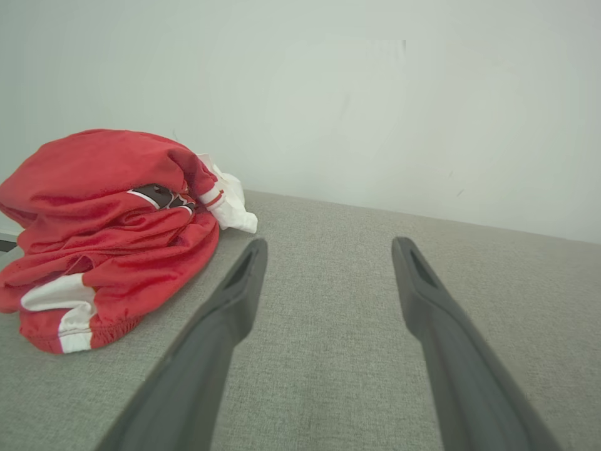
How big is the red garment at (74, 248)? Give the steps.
Actual size ~ 17.7 cm
Opposite edges: (3, 312), (187, 149)
Size in the image = sqrt((187 - 3)**2 + (312 - 149)**2) = 246 px
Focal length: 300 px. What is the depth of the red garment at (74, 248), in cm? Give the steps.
Depth = focal length * actual size / size in the image = 300 * 17.7 / 246 = 21.6 cm
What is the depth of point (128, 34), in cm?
51.6
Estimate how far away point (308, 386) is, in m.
0.208
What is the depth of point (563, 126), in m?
0.565
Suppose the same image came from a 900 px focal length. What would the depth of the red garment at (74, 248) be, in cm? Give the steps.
Depth = focal length * actual size / size in the image = 900 * 17.7 / 246 = 64.8 cm
